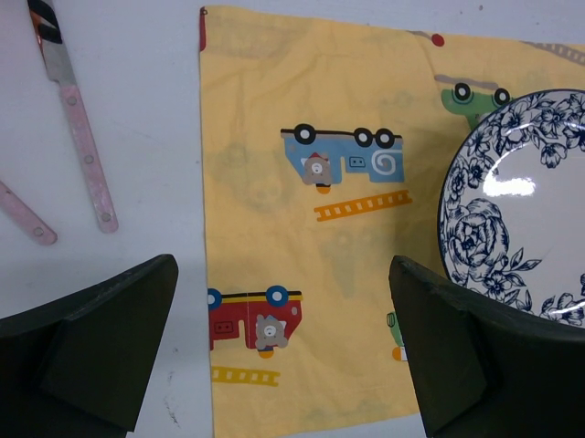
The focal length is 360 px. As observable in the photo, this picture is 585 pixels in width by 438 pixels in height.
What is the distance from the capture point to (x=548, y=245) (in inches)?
12.55

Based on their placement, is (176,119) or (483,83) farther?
(483,83)

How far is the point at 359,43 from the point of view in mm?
324

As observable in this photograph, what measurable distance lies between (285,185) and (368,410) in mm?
213

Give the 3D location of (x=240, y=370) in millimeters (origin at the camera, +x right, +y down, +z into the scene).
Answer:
(-45, 121, 293)

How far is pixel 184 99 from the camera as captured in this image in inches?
11.40

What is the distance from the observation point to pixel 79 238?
0.885 ft

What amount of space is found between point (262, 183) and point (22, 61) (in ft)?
0.659

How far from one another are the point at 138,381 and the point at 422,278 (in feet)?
0.321

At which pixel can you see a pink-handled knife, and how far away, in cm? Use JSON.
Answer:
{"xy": [80, 146], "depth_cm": 27.0}

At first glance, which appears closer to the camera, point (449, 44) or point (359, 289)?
point (359, 289)

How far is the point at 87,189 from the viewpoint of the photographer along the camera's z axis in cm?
27.2

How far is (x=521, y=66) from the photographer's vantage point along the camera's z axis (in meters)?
0.363

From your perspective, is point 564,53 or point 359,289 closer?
point 359,289

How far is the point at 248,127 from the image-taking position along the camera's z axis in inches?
11.81

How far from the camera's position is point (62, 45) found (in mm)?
269

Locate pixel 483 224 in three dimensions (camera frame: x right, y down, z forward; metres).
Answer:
(0.160, 0.000, 0.300)

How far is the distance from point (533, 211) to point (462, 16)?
20.2cm
